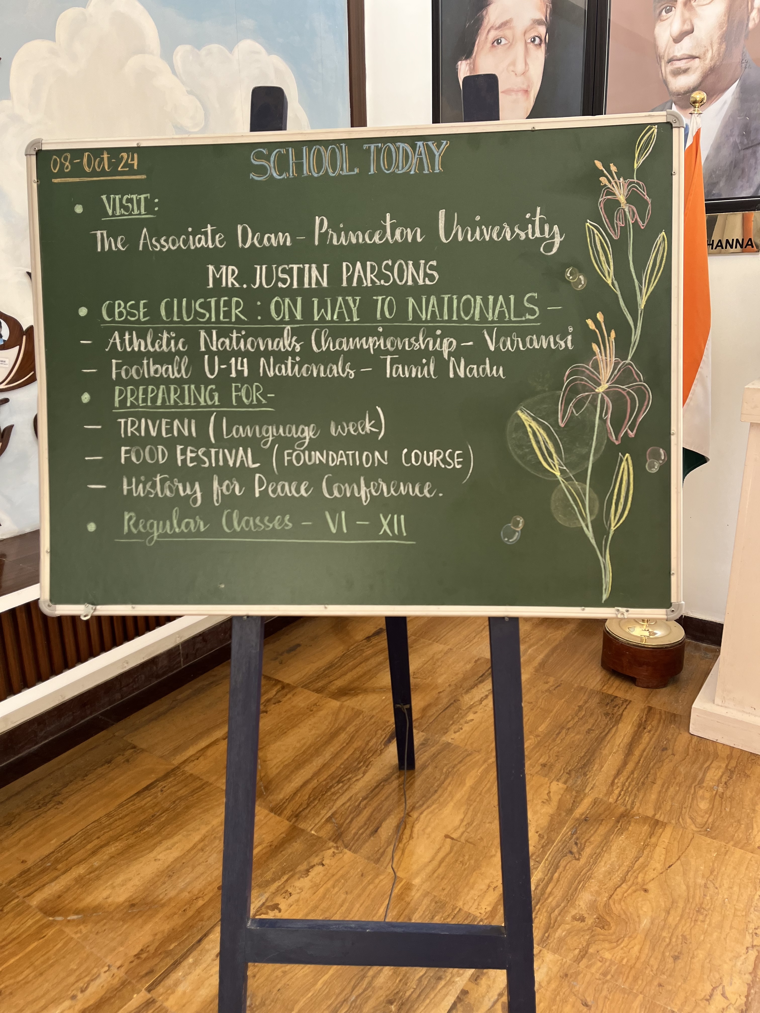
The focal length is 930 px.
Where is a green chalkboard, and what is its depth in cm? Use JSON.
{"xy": [362, 371], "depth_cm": 164.9}
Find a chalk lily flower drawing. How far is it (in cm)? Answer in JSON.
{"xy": [605, 368], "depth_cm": 159.5}
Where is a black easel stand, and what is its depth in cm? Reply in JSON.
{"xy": [401, 687], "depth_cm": 234.7}
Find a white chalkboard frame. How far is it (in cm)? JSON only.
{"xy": [370, 611], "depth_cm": 166.9}
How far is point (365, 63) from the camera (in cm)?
328.5
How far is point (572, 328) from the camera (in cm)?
159.7
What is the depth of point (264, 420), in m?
1.667
